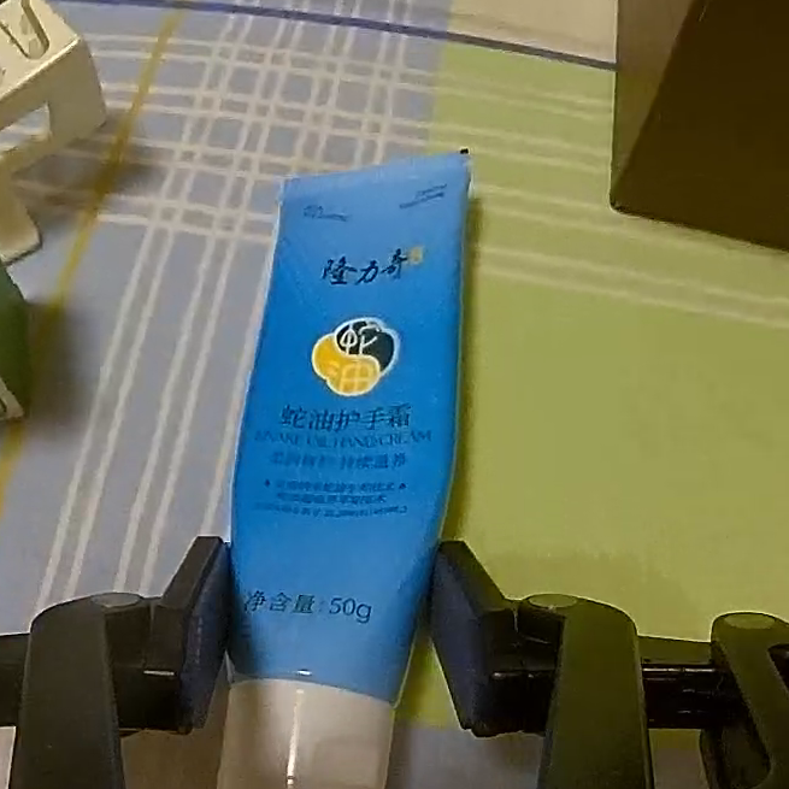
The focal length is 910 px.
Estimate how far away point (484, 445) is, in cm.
18.3
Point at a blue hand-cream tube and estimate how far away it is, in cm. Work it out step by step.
Pixel: (341, 484)
Edge pixels: (235, 470), (449, 490)
Span in the image = sqrt((449 - 235)^2 + (490 - 470)^2) = 215 px
Real span: about 3.4 cm
Distance from the camera = focal length * real span / span in the image = 910 * 3.4 / 215 = 14.4 cm
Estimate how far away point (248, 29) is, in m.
0.235
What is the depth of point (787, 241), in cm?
20.0
